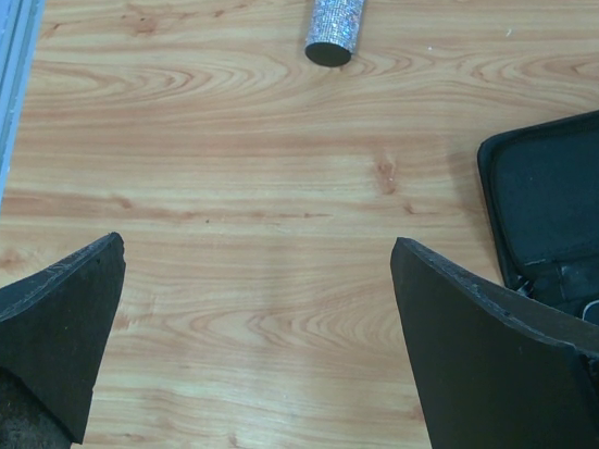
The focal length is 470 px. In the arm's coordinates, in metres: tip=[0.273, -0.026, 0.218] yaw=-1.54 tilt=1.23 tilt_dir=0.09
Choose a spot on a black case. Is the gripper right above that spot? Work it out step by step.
Black case: pixel (597, 177)
Going straight down, the gripper lands at: (300, 309)
Error right in the image ≈ 0.203 m
Error up in the image ≈ 0.082 m
Image right, in the arm's axes = (cos(yaw), sin(yaw)) = (cos(-1.54), sin(-1.54)) = (0.031, -1.000)
Image up, in the arm's axes = (-sin(yaw), cos(yaw)) = (1.000, 0.031)
Move = error right × image right + error up × image up = 0.203 × (0.031, -1.000) + 0.082 × (1.000, 0.031) = (0.088, -0.200) m
Target = tip + move = (0.273, -0.026) + (0.088, -0.200) = (0.361, -0.226) m
Length of the move = √(0.088² + (-0.200)²) = 0.219 m
Lined up (within 0.02 m)? 0.219 ≥ 0.02, so no
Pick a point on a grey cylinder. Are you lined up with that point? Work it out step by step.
Grey cylinder: pixel (332, 40)
Going straight down, the gripper lands at: (300, 309)
Error right in the image ≈ 0.030 m
Error up in the image ≈ 0.197 m
Image right, in the arm's axes = (cos(yaw), sin(yaw)) = (cos(-1.54), sin(-1.54)) = (0.031, -1.000)
Image up, in the arm's axes = (-sin(yaw), cos(yaw)) = (1.000, 0.031)
Move = error right × image right + error up × image up = 0.030 × (0.031, -1.000) + 0.197 × (1.000, 0.031) = (0.198, -0.024) m
Target = tip + move = (0.273, -0.026) + (0.198, -0.024) = (0.471, -0.050) m
Length of the move = √(0.198² + (-0.024)²) = 0.199 m
Lined up (within 0.02 m)? 0.199 ≥ 0.02, so no
